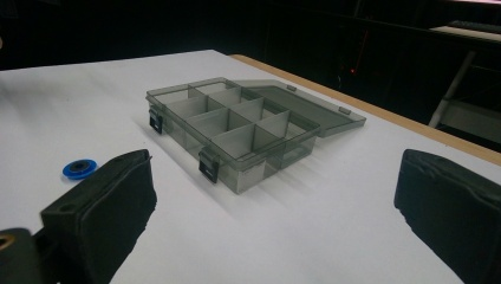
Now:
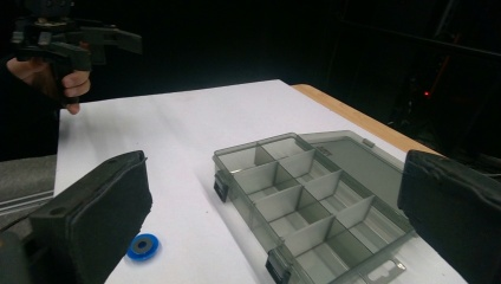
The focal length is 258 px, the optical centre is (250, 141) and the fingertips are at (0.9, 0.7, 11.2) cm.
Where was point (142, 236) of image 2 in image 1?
[79, 160]
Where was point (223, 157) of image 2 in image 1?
[157, 97]
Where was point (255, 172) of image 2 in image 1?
[187, 103]
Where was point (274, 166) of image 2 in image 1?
[205, 99]
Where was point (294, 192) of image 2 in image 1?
[222, 114]
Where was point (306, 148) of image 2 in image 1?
[234, 87]
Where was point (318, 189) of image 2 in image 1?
[245, 115]
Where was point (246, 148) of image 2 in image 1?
[179, 90]
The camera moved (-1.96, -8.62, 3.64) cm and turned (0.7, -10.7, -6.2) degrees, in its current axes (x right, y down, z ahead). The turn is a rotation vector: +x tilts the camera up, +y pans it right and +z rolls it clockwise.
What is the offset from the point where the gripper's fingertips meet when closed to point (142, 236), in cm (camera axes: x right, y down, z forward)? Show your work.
Match in image 1: (79, 160)
Lens distortion: small
With the camera's turn undone = (79, 160) rotated by (-0.7, 10.7, 6.2) degrees = (140, 147)
Shift in y = 147 - 236 = -89 px
Pixels from centre = 147 - 141 = 6 px
Depth = (focal length * move down - pixels from centre * move ahead) / shift = (258 * (-8.62) - 6 * 3.64) / (-89) = (-2223.96 - 21.84) / (-89) = -2245.8 / (-89) = 25.2 cm
Right of the camera = (x - centre x) * depth / focal length = (142 - 250) * 25.2 / 258 = -10.5 cm
Down from the camera = (y - centre y) * depth / focal length = (236 - 141) * 25.2 / 258 = 9.3 cm
From the fingertips = (right, down, depth) - fingertips = (-10.5, 9.3, 25.2) - (0.9, 0.7, 11.2) = (-11.4, 8.6, 14.0) cm
Between the fingers? no
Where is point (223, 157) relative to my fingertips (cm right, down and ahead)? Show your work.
Match in image 1: (157, 97)
Lens distortion: small
With the camera's turn undone = (157, 97) rotated by (-0.7, 10.7, 6.2) degrees = (213, 95)
Shift in y = 95 - 157 = -62 px
Pixels from centre = 95 - 141 = -46 px
Depth = (focal length * move down - pixels from centre * move ahead) / shift = (258 * (-8.62) - (-46) * 3.64) / (-62) = (-2223.96 - (-167.44)) / (-62) = -2056.52 / (-62) = 33.2 cm
Right of the camera = (x - centre x) * depth / focal length = (223 - 250) * 33.2 / 258 = -3.5 cm
Down from the camera = (y - centre y) * depth / focal length = (157 - 141) * 33.2 / 258 = 2.1 cm
From the fingertips = (right, down, depth) - fingertips = (-3.5, 2.1, 33.2) - (0.9, 0.7, 11.2) = (-4.4, 1.4, 22.0) cm
Between the fingers? no
